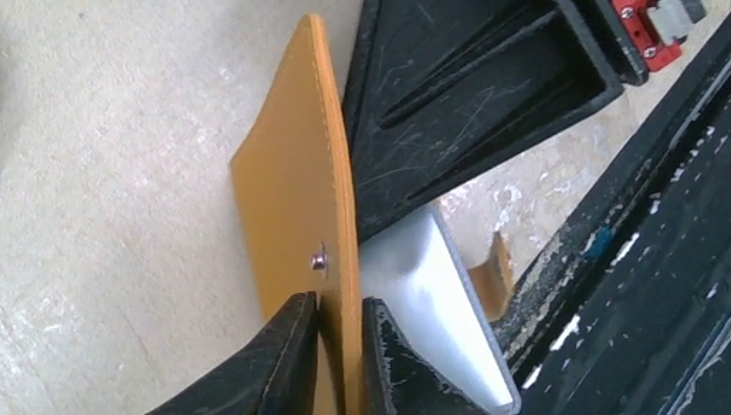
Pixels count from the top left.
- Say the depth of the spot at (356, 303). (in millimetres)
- Approximately 120 mm.
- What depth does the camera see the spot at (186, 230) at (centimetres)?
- Approximately 21.4 cm.
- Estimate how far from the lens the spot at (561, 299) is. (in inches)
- Approximately 10.0 in.
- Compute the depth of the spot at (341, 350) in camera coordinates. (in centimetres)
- Approximately 11.8 cm.
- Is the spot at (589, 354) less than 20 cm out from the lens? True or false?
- False.
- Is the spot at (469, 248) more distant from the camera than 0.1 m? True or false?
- True.
